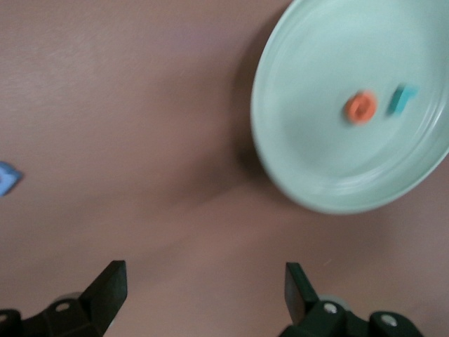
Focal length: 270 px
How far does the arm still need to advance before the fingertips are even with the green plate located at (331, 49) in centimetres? 7.3 centimeters
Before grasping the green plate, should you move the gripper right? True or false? true
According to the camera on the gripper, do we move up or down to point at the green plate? up
